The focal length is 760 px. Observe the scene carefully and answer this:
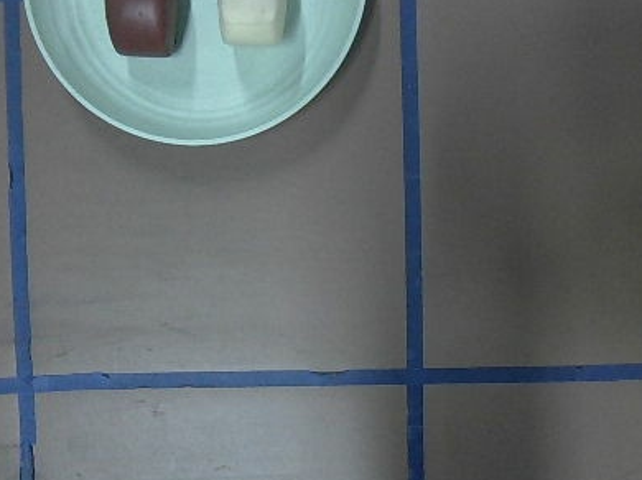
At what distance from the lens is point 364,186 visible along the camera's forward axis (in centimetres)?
46.5

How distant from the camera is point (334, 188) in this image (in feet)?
1.528

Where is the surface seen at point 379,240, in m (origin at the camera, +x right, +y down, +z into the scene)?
(0.036, 0.001, 0.464)

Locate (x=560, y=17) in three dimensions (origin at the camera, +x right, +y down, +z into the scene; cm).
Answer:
(14.4, -13.3, 46.2)

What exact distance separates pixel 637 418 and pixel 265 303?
9.35 inches

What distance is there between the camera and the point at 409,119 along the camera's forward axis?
46.5 cm

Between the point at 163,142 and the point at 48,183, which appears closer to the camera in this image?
the point at 163,142

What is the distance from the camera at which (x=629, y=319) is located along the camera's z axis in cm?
45.7

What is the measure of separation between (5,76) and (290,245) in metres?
0.203

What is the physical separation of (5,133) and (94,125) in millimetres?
55

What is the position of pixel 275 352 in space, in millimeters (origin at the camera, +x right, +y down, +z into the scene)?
(-28, 69, 466)

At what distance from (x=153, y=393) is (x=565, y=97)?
0.309 meters

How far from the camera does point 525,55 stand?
18.21 inches

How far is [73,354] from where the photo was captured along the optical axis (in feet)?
1.542

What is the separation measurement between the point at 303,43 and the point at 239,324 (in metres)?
0.175

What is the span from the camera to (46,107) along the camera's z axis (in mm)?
473

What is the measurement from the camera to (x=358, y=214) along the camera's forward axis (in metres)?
0.465

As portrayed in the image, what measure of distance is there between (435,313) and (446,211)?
0.063 meters

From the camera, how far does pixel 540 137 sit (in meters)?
0.461
